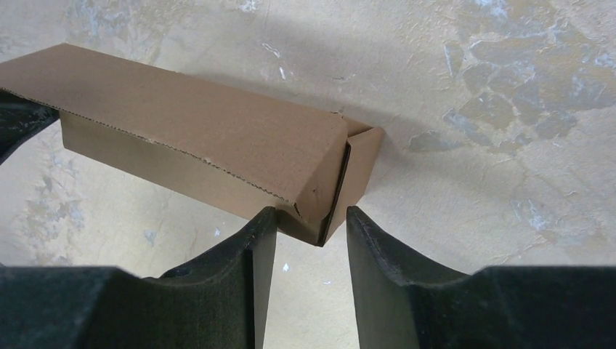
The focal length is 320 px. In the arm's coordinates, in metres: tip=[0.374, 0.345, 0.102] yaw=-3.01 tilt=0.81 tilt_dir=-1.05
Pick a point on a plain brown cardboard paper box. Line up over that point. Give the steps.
Plain brown cardboard paper box: pixel (247, 150)
Spot straight below the gripper: (310, 211)
Error right in the image: about -0.020 m
Error up in the image: about 0.029 m
Image right, in the arm's axes = (cos(yaw), sin(yaw)) = (cos(-3.01), sin(-3.01)) = (-0.991, -0.131)
Image up, in the arm's axes = (-sin(yaw), cos(yaw)) = (0.131, -0.991)
Move = error right * image right + error up * image up = -0.020 * (-0.991, -0.131) + 0.029 * (0.131, -0.991) = (0.024, -0.026) m
Goal = tip + move = (0.374, 0.345) + (0.024, -0.026) = (0.398, 0.319) m
Length of the move = sqrt(0.024^2 + (-0.026)^2) = 0.035 m
Lined up to begin with (within 0.02 m)? 0.035 >= 0.02, so no
